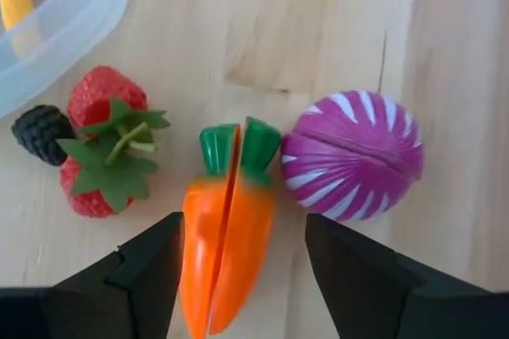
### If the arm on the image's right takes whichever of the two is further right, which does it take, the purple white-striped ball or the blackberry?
the purple white-striped ball

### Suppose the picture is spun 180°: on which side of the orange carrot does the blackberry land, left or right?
right

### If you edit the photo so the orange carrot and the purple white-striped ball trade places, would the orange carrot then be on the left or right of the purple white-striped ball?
right

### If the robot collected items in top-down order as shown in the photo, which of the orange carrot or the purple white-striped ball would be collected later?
the orange carrot

